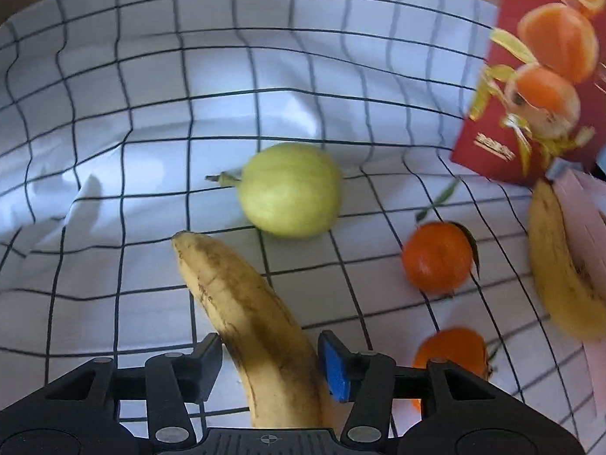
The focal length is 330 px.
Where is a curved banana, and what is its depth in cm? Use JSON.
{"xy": [275, 358], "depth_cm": 12.1}
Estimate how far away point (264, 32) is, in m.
0.217
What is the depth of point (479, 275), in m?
0.198
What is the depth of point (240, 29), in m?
0.215
